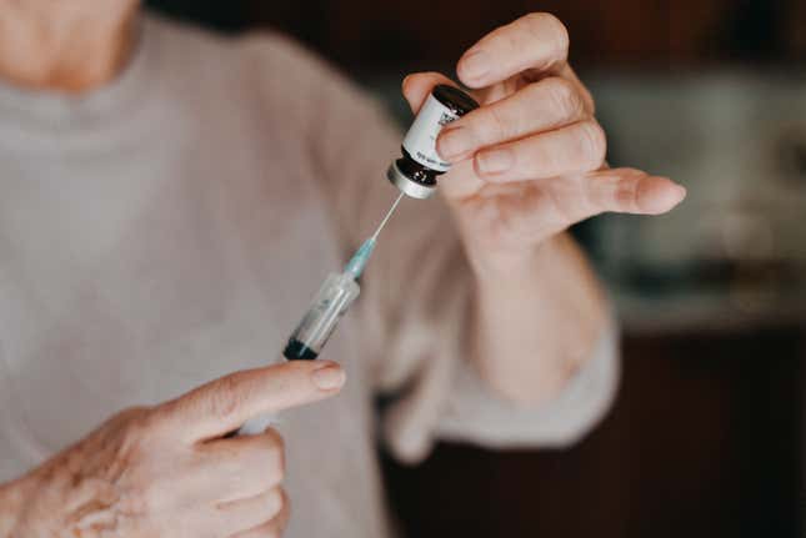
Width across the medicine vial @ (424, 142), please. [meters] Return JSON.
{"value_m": 0.021}

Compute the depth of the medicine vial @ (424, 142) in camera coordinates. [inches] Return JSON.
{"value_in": 16.6}

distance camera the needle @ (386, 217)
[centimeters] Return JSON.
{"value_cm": 44.3}

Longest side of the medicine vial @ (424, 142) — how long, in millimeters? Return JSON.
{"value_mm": 46}

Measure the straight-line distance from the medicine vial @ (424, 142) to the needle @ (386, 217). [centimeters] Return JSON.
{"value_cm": 3.9}

